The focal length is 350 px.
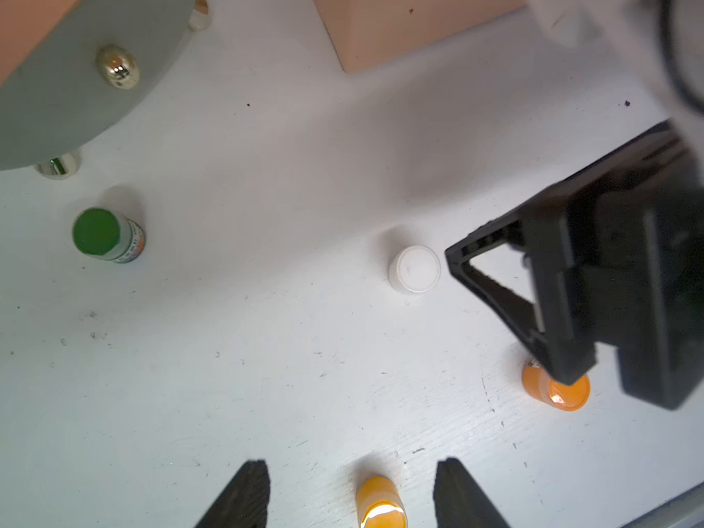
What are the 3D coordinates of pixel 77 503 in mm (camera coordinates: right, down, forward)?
(-199, 164, 248)

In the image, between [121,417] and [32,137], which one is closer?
[32,137]

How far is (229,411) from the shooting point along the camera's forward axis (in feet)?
0.860

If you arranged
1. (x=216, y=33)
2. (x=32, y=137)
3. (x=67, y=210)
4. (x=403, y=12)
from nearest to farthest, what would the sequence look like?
(x=32, y=137)
(x=403, y=12)
(x=67, y=210)
(x=216, y=33)

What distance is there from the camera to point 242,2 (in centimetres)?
30.0

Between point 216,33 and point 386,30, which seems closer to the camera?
point 386,30

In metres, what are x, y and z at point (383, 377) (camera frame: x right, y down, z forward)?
(0.024, 0.085, 0.273)

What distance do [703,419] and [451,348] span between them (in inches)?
8.77

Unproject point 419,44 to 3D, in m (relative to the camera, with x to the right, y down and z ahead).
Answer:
(0.055, -0.168, 0.293)

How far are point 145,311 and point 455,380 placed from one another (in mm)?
246

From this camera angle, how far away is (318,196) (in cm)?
28.6

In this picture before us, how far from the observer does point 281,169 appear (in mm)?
287

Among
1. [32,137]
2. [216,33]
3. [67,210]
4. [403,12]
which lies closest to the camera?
[32,137]

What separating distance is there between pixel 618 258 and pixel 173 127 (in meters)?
0.304

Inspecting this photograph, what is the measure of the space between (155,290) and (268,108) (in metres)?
0.163

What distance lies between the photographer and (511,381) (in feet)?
0.913

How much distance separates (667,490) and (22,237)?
544mm

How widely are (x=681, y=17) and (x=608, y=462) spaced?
30.8 cm

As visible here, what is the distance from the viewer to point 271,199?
0.283 meters

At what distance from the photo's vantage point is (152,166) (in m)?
0.280

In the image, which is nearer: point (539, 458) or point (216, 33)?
point (539, 458)

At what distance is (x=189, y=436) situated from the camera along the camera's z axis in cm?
25.8

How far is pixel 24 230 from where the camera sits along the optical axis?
0.880 feet
